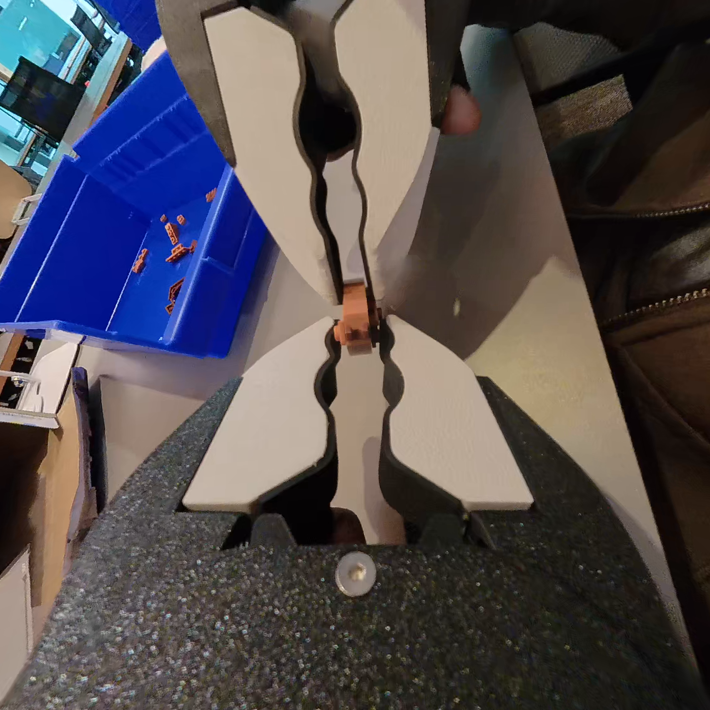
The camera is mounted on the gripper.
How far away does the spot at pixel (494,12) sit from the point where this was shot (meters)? 0.158
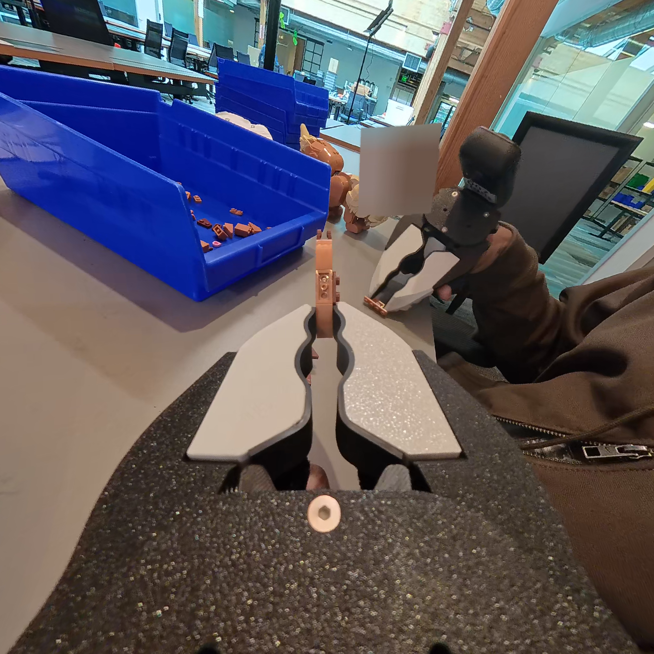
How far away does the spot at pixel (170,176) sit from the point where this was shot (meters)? 0.421
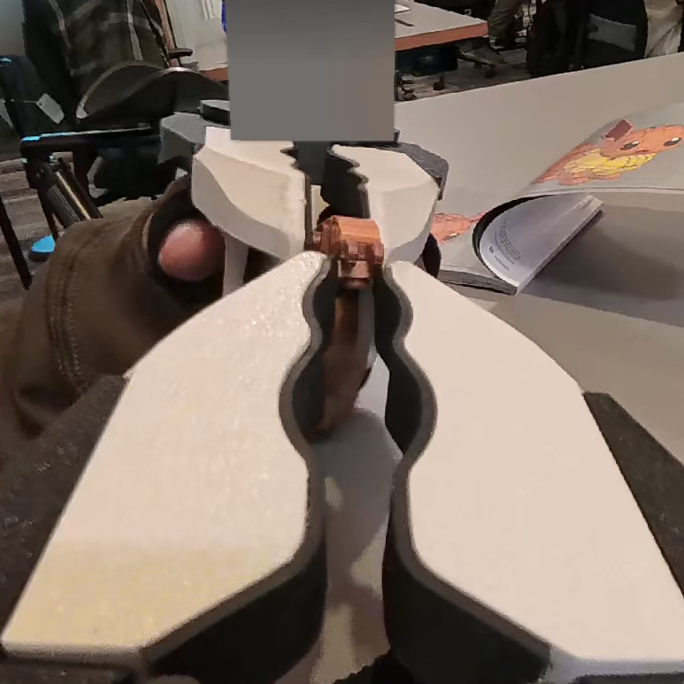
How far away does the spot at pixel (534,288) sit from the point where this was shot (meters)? 0.372
